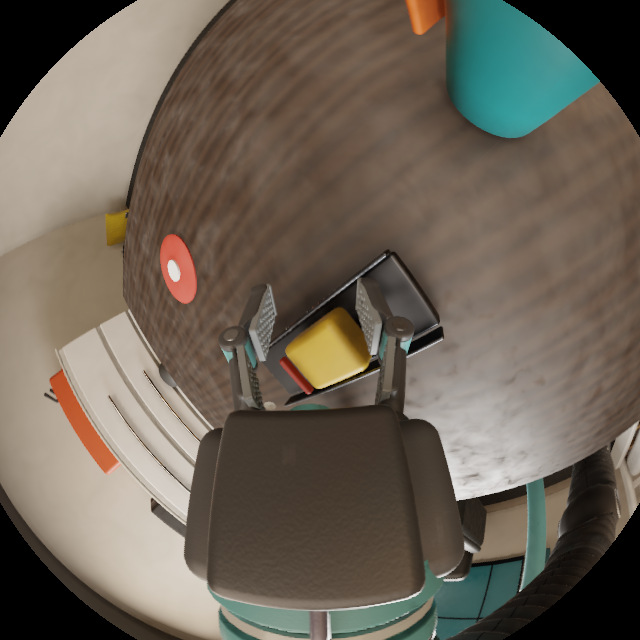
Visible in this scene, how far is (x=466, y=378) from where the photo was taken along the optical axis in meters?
0.156

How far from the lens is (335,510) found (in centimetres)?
2.3

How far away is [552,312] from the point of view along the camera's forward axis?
10.0 centimetres

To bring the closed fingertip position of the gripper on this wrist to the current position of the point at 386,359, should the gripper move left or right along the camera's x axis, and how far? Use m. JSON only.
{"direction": "right", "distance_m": 0.030}

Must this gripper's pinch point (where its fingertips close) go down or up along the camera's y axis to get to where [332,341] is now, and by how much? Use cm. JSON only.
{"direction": "down", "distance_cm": 2.2}

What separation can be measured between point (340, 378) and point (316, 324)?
43 millimetres

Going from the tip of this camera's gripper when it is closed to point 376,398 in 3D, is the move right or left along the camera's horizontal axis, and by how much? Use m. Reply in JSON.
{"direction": "right", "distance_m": 0.026}

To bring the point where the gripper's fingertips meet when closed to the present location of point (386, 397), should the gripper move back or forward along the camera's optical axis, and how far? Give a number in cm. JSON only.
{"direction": "back", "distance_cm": 5.8}

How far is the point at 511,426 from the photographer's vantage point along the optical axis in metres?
0.149

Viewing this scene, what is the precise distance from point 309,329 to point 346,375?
42 mm

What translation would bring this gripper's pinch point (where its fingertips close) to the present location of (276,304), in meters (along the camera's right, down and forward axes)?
(-0.039, -0.007, 0.075)

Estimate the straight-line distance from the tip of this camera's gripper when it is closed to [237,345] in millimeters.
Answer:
56

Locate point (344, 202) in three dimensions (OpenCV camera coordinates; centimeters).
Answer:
(1.8, -8.4, 14.3)

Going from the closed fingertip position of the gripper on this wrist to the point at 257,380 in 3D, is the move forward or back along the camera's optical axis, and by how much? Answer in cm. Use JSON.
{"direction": "back", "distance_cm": 3.0}

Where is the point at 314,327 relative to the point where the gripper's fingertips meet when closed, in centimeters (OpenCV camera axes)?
(-0.1, 1.3, 1.5)

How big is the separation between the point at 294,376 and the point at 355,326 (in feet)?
0.196

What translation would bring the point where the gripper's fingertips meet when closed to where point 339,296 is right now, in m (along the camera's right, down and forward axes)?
(0.017, -0.009, 0.026)

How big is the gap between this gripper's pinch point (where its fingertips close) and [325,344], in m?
0.028

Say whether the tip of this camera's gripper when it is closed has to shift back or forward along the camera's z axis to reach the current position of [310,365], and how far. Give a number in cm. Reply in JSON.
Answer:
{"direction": "forward", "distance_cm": 2.7}

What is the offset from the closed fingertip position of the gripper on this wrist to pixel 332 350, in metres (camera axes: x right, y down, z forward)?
(0.011, 0.028, 0.011)
